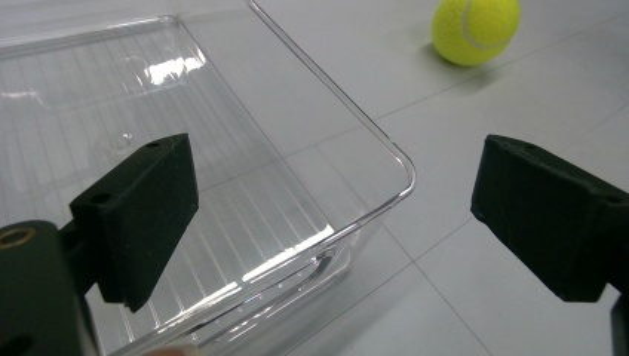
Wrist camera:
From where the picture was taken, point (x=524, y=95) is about 278 millimetres away.
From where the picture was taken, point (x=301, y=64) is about 254 millimetres away.
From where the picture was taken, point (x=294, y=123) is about 215 millimetres away.
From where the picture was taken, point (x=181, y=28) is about 258 millimetres away.
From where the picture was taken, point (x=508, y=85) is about 284 millimetres away.
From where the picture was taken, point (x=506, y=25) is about 245 millimetres away.
